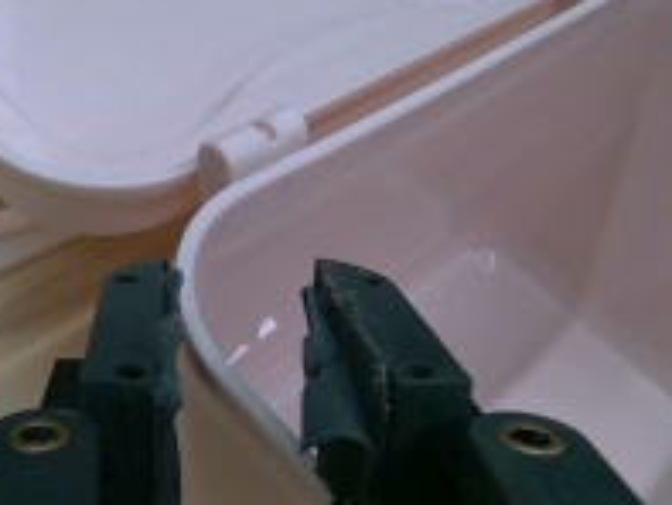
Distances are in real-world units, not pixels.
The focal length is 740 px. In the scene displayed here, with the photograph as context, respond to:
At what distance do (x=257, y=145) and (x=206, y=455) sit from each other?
0.047 meters

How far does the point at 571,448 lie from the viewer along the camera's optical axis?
0.234 ft

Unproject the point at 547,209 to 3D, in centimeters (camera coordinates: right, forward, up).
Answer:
(7.6, 29.8, 1.5)

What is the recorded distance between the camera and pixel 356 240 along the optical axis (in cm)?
19.5

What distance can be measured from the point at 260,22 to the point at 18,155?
0.121 meters

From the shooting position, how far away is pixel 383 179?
17.5 centimetres

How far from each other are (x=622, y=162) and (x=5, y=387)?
8.67 inches

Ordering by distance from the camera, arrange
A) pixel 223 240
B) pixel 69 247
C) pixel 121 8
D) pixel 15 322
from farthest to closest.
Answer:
pixel 69 247, pixel 15 322, pixel 121 8, pixel 223 240

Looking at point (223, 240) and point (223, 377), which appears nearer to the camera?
point (223, 377)

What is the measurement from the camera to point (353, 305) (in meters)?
0.092

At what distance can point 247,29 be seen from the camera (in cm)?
21.6

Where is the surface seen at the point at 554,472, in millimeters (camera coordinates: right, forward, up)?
(18, 68, -19)

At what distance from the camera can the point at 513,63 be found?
19.0cm

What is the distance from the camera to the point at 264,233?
0.134 meters

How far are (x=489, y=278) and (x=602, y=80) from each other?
0.299ft

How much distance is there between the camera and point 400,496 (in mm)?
78

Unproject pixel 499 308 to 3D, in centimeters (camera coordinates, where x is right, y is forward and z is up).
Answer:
(6.1, 30.6, -2.2)

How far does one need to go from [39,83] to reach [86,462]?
138 mm

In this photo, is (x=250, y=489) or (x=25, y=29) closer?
(x=250, y=489)

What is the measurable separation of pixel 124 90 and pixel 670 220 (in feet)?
0.633

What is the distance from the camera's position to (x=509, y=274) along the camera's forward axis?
12.54 inches

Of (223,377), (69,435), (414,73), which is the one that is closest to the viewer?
(69,435)

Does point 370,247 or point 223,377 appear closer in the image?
point 223,377
